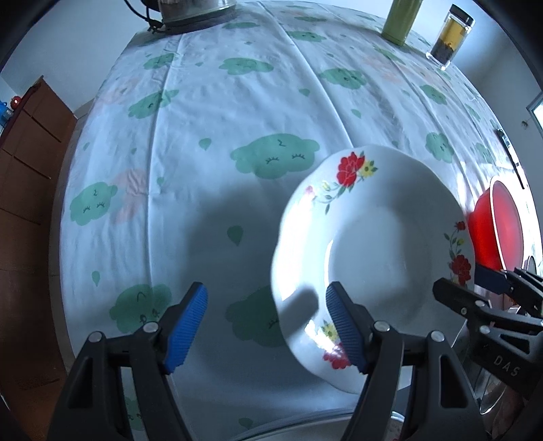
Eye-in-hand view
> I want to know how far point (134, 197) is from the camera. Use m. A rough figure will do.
0.15m
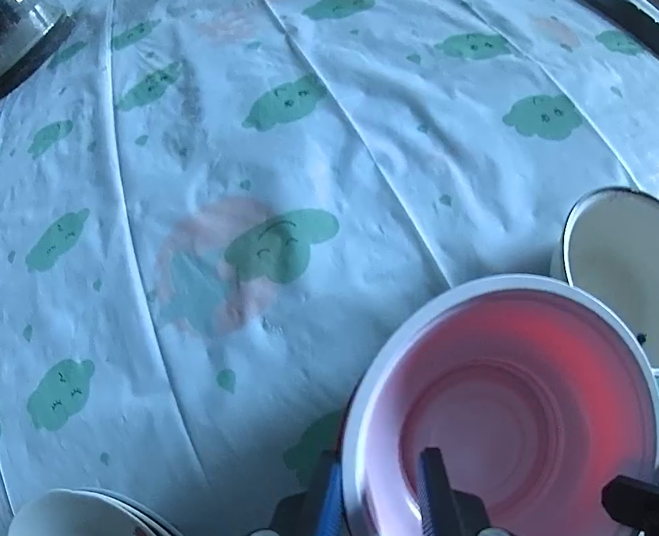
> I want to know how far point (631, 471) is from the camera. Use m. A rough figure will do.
0.11m
